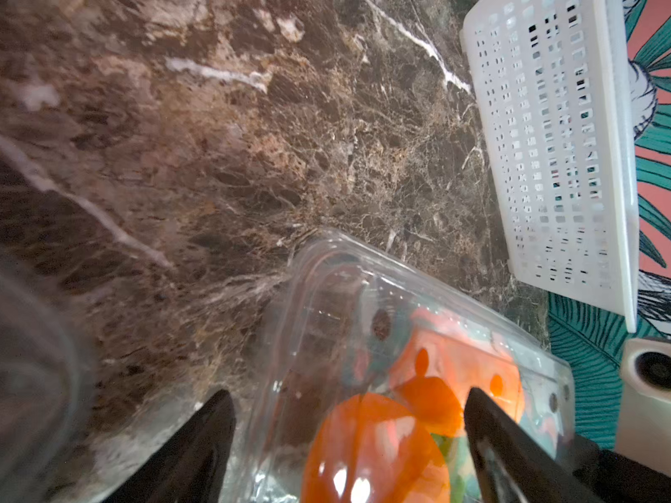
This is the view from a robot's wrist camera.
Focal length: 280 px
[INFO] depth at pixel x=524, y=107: 9.5in
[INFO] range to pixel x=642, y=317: 16.5in
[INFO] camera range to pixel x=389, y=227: 7.6in
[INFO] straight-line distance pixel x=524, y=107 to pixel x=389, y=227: 6.9in
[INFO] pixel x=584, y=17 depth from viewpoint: 7.2in
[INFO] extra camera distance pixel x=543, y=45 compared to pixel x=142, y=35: 4.2in
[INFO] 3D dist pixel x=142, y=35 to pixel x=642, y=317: 25.6in
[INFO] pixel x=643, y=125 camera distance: 15.6in
